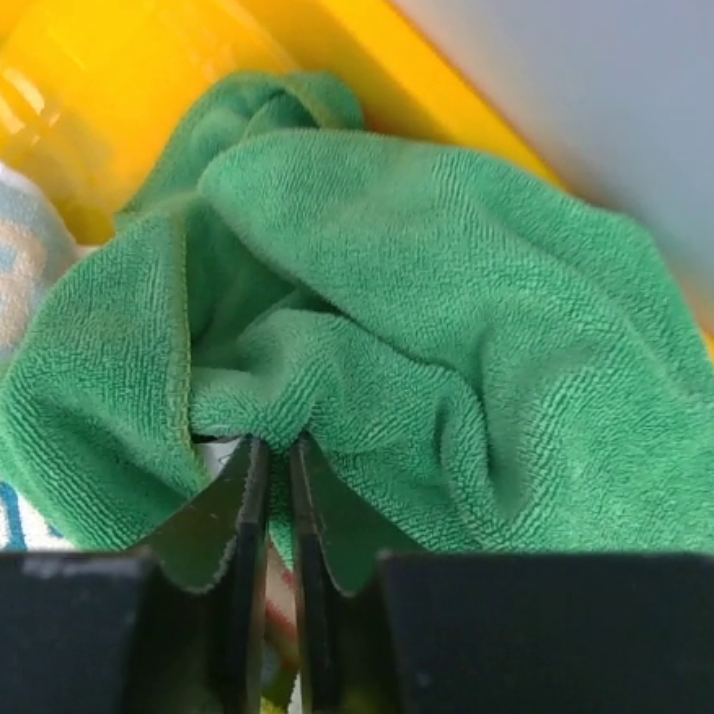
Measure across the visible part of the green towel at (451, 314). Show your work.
Actual size ≈ 14.8 cm
Endpoints: (41, 308), (691, 318)
Apparent size = √((691 - 41)² + (318 - 308)²) = 650 px
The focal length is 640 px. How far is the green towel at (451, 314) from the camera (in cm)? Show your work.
Depth = focal length · actual size / apparent size = 640 · 14.8 / 650 = 14.6 cm
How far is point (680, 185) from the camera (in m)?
0.134
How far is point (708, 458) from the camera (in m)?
0.138
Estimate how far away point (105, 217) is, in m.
0.235
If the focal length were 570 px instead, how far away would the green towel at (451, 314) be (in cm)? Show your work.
Depth = focal length · actual size / apparent size = 570 · 14.8 / 650 = 13.0 cm
